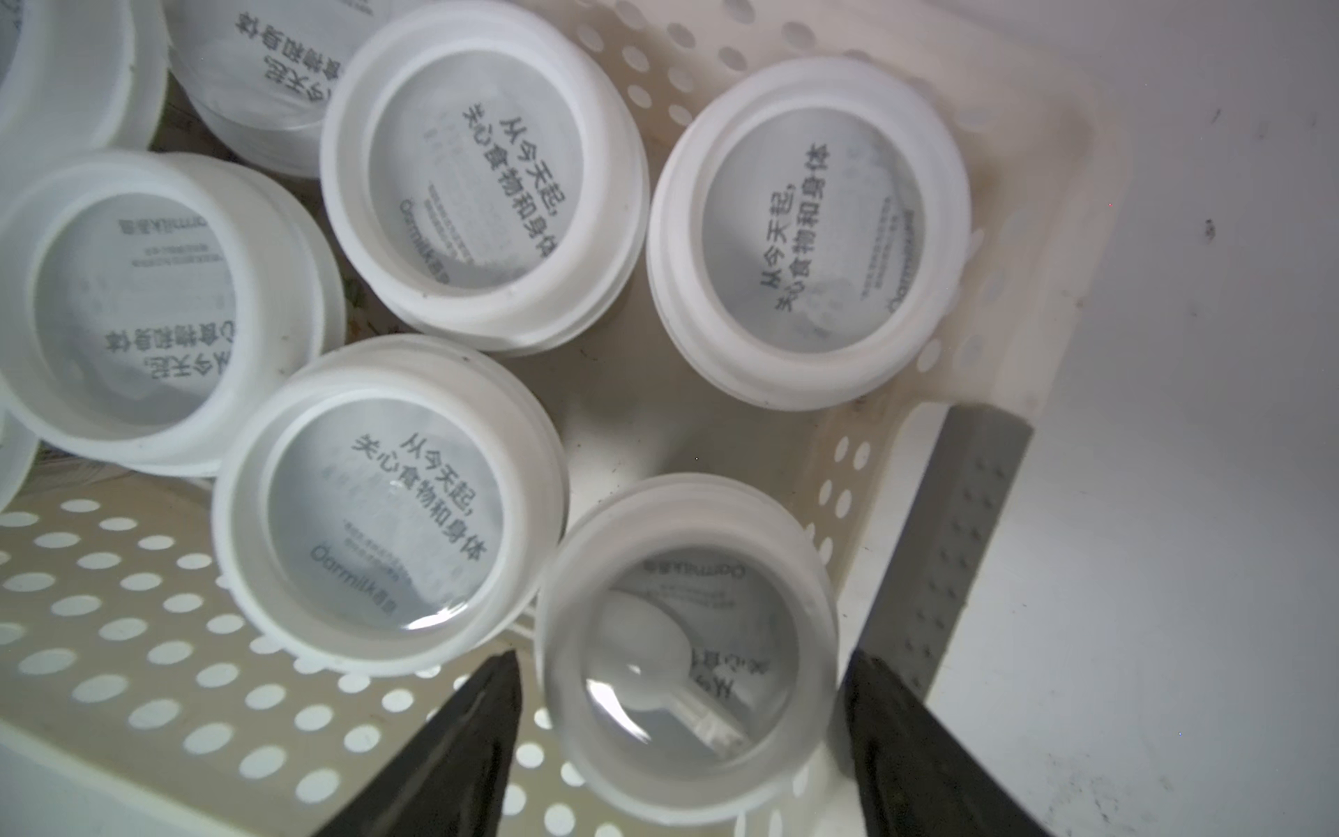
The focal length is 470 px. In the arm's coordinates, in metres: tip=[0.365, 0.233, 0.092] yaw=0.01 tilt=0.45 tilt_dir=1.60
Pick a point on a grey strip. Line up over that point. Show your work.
Grey strip: pixel (950, 552)
Where the gripper would land: (679, 550)
Offset right in the image ≈ 0.056 m
Offset up in the image ≈ 0.023 m
Image right, in the arm's axes = (cos(yaw), sin(yaw)) = (cos(0.01), sin(0.01)) = (1.000, 0.010)
Image up, in the arm's axes = (-sin(yaw), cos(yaw)) = (-0.010, 1.000)
Move = offset right × image right + offset up × image up = 0.056 × (1.000, 0.010) + 0.023 × (-0.010, 1.000) = (0.056, 0.024) m
New position = tip + move = (0.365, 0.233) + (0.056, 0.024) = (0.421, 0.257) m
Length of the move = √(0.056² + 0.024²) = 0.061 m
Lined up already (within 0.02 m)? 0.061 ≥ 0.02, so no
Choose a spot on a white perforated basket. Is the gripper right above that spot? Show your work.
White perforated basket: pixel (146, 652)
Where the gripper would land: (679, 550)
Offset right in the image ≈ -0.149 m
Offset up in the image ≈ -0.013 m
Image right, in the arm's axes = (cos(yaw), sin(yaw)) = (cos(0.01), sin(0.01)) = (1.000, 0.010)
Image up, in the arm's axes = (-sin(yaw), cos(yaw)) = (-0.010, 1.000)
Move = offset right × image right + offset up × image up = -0.149 × (1.000, 0.010) + (-0.013) × (-0.010, 1.000) = (-0.149, -0.014) m
New position = tip + move = (0.365, 0.233) + (-0.149, -0.014) = (0.216, 0.219) m
Length of the move = √((-0.149)² + (-0.014)²) = 0.150 m
Lined up (within 0.02 m)? 0.150 ≥ 0.02, so no
